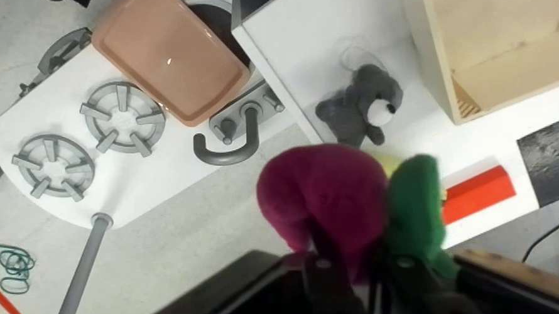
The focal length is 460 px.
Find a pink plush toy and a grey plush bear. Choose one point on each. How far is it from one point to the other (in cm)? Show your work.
Pink plush toy: at (336, 192), depth ≈ 15.1 cm
Grey plush bear: at (362, 105), depth ≈ 33.5 cm
Gap across the image ≈ 8.2 cm
Depth gap = 33.5 - 15.1 = 18.4 cm
Total distance = √(gap across the image² + depth gap²) = √(8.2² + 18.4²) = 20.1 cm
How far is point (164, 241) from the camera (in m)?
1.59
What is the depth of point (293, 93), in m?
0.36
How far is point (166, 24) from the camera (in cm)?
69.5
